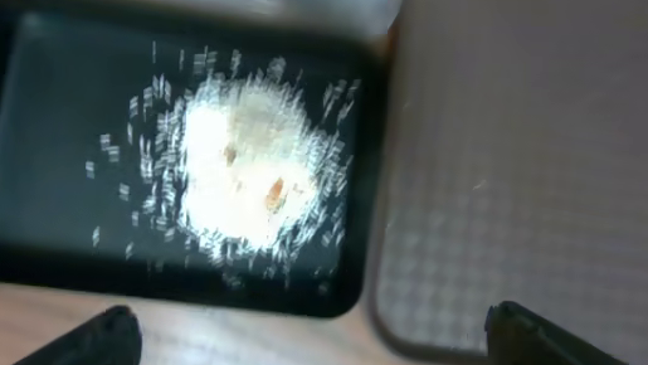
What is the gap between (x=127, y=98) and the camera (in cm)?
28.5

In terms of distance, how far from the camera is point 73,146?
27.7 cm

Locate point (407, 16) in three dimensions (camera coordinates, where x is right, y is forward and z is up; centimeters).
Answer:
(6.5, 32.2, 13.0)

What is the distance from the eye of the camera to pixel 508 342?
0.085 meters

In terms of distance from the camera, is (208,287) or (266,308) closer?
(266,308)

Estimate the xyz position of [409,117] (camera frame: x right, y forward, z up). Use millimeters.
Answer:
(65, 316, 50)

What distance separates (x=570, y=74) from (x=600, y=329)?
20.4 centimetres

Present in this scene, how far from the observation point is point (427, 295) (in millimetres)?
305

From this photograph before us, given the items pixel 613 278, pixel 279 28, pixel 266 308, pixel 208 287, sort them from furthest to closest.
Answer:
pixel 613 278 → pixel 279 28 → pixel 208 287 → pixel 266 308

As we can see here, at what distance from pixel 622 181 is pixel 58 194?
42.9 centimetres

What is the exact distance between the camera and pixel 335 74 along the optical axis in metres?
0.309

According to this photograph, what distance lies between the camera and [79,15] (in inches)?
11.02

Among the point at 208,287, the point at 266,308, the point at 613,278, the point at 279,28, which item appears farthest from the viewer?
the point at 613,278

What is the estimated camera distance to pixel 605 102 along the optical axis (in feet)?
1.120

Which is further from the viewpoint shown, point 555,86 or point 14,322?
point 555,86

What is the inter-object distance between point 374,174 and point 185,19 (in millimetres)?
178

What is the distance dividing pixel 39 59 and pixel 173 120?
102 mm

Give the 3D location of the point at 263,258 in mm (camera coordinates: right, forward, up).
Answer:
(-43, 290, -54)

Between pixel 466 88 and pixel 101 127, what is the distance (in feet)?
0.900

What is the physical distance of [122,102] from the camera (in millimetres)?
284

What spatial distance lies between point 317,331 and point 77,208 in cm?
18.8

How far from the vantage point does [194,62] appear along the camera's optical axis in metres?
0.294

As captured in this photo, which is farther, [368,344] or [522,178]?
[522,178]
